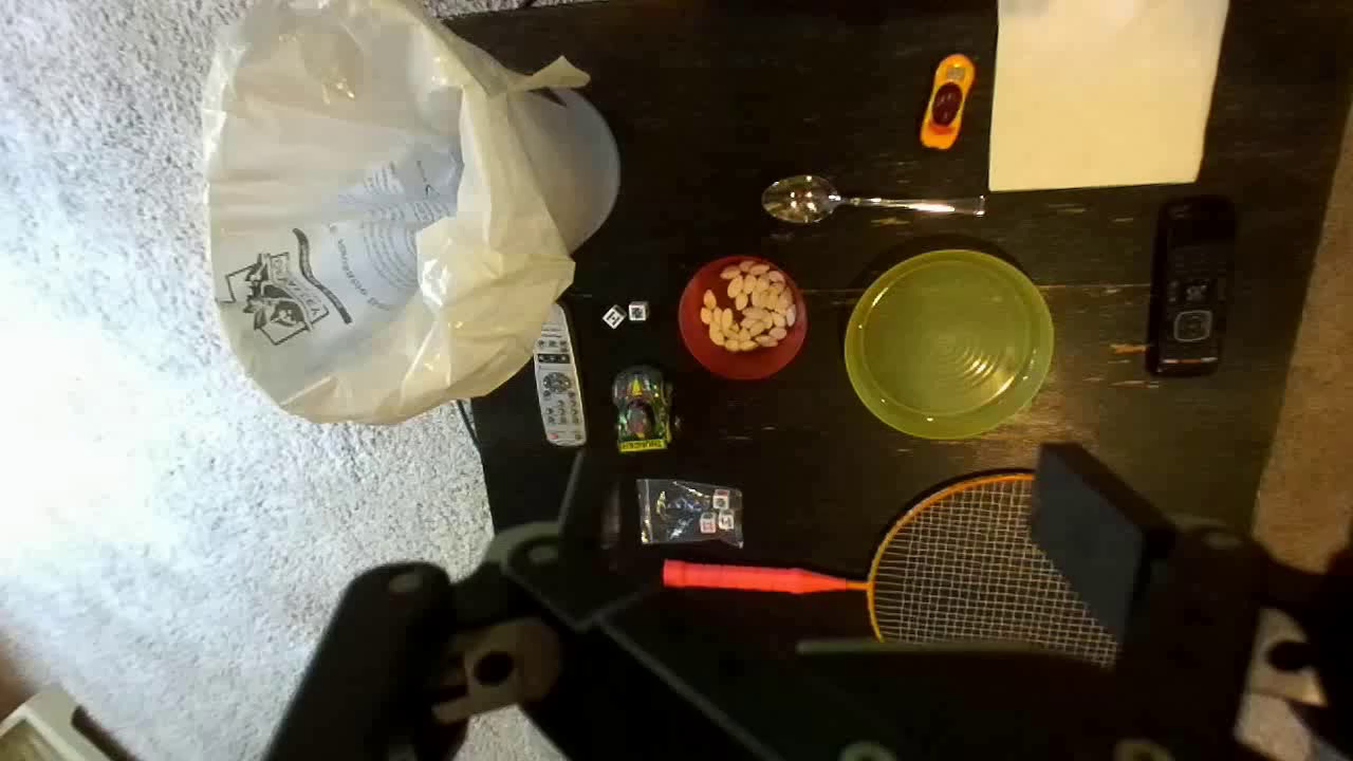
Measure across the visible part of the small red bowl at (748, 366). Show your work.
Real size ≈ 12.8 cm
Edges: (679, 318), (807, 318)
Apparent size = 807 - 679 = 128 px
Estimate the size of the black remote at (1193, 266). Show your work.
Real size ≈ 15.6 cm
Edges: (1187, 374), (1198, 197)
Apparent size = √((1198 - 1187)² + (374 - 197)²) = 177 px
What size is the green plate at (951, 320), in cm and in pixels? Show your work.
Real size ≈ 18.7 cm
Edges: (846, 344), (1052, 344)
Apparent size = 1052 - 846 = 206 px
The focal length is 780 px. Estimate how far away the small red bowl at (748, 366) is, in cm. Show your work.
Depth = focal length × real size / apparent size = 780 × 12.8 / 128 = 78.0 cm
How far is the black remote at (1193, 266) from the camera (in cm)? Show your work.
Depth = focal length × real size / apparent size = 780 × 15.6 / 177 = 68.7 cm
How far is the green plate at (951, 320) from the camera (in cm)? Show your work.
Depth = focal length × real size / apparent size = 780 × 18.7 / 206 = 70.8 cm
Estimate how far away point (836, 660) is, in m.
0.096
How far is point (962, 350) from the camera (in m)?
0.744
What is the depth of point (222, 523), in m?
1.761
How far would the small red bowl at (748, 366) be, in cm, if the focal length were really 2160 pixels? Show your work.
Depth = focal length × real size / apparent size = 2160 × 12.8 / 128 = 216.0 cm
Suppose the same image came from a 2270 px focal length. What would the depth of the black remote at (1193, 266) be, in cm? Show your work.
Depth = focal length × real size / apparent size = 2270 × 15.6 / 177 = 200.1 cm
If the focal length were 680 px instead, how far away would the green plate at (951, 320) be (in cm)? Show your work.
Depth = focal length × real size / apparent size = 680 × 18.7 / 206 = 61.7 cm
